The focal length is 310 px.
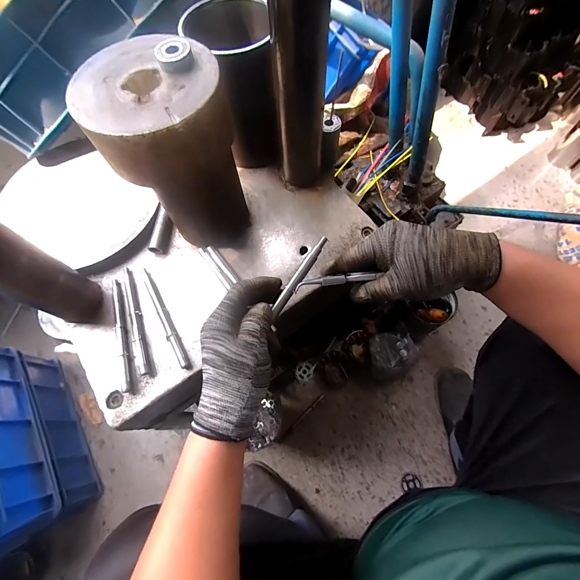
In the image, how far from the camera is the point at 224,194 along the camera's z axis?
0.381 meters

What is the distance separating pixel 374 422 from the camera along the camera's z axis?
0.763 metres

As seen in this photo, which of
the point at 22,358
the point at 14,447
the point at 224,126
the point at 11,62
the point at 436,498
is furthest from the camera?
the point at 22,358

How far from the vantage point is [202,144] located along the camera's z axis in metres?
0.303

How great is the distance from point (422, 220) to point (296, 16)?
0.421m

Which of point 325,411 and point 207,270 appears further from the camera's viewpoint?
point 325,411

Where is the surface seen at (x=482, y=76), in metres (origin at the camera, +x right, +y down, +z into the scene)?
(0.667, -0.742, 1.057)

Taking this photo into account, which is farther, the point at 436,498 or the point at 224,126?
the point at 436,498

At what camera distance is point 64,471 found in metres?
0.669

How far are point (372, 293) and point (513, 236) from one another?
2.977ft

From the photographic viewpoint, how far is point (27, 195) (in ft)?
1.625

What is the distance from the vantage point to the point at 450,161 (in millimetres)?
1176

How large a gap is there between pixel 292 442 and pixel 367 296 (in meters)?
0.573

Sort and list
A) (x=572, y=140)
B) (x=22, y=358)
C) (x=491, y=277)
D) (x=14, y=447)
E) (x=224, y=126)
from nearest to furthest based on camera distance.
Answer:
(x=491, y=277), (x=224, y=126), (x=14, y=447), (x=22, y=358), (x=572, y=140)

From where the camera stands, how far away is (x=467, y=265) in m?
0.281

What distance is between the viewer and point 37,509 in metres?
0.569

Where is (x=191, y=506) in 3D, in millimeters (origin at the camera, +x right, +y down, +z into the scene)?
(-82, 180, 258)

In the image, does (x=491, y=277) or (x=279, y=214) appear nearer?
(x=491, y=277)

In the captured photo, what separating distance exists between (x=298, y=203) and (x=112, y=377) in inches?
14.39

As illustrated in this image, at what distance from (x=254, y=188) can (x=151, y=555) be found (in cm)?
47.2

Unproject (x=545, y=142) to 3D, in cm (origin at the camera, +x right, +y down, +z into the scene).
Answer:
(92.8, -53.7, 110.8)

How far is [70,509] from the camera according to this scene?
0.643 metres

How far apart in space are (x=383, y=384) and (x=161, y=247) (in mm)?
634
